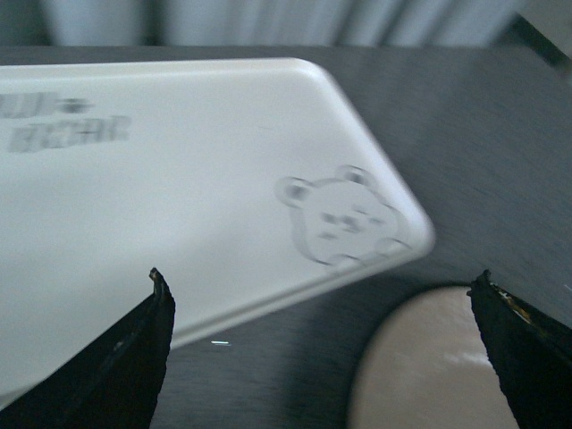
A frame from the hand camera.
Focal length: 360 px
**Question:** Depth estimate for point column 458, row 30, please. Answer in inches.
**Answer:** 21.3

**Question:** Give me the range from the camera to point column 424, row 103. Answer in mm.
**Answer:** 457

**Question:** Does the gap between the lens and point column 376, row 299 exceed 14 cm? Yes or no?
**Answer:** Yes

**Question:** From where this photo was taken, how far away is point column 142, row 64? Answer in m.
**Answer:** 0.336

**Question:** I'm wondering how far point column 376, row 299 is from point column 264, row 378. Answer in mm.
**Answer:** 108

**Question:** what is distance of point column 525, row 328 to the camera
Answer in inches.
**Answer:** 3.1

